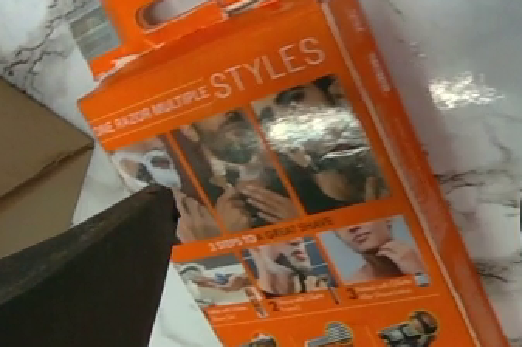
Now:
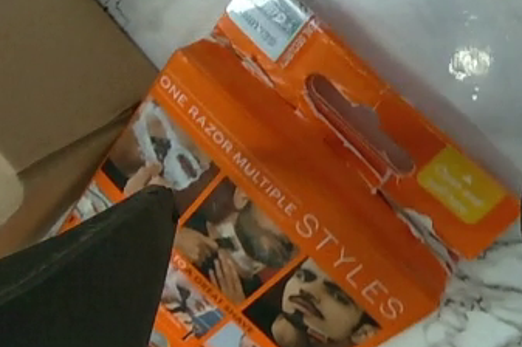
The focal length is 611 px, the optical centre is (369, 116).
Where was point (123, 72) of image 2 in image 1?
[45, 134]
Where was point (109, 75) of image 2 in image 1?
[33, 139]
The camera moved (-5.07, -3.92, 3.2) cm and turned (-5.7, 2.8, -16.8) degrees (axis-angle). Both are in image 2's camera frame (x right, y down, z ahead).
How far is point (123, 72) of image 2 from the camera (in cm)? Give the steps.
In image 1: (45, 134)
Lens distortion: small
Without the rotation = (45, 134) rotated by (5.7, -2.8, 16.8) degrees = (21, -29)
Shift in x = 21 - 123 = -102 px
Pixels from centre = 21 - 369 = -348 px
Depth = (focal length × move right - pixels from centre × move ahead) / shift = (611 × (-5.07) - (-348) × 3.2) / (-102) = (-3097.77 - (-1113.6)) / (-102) = -1984.17 / (-102) = 19.5 cm
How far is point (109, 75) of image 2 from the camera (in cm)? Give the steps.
In image 1: (33, 139)
Lens distortion: small
Without the rotation = (33, 139) rotated by (5.7, -2.8, 16.8) degrees = (7, -28)
Shift in y = -28 - 75 = -103 px
Pixels from centre = -28 - 116 = -144 px
Depth = (focal length × move down - pixels from centre × move ahead) / shift = (611 × (-3.92) - (-144) × 3.2) / (-103) = (-2395.12 - (-460.8)) / (-103) = -1934.32 / (-103) = 18.8 cm
